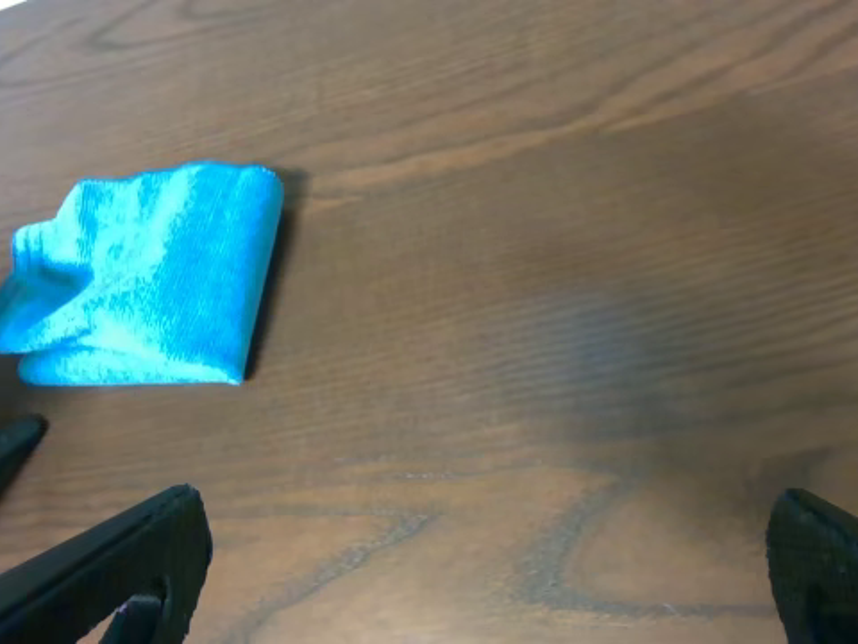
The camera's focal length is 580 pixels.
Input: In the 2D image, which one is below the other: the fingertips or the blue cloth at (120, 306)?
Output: the fingertips
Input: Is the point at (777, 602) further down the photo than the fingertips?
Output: yes
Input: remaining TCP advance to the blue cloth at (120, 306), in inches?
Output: ~7.2 in
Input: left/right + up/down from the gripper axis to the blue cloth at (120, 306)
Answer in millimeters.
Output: left: 175 mm and down: 39 mm
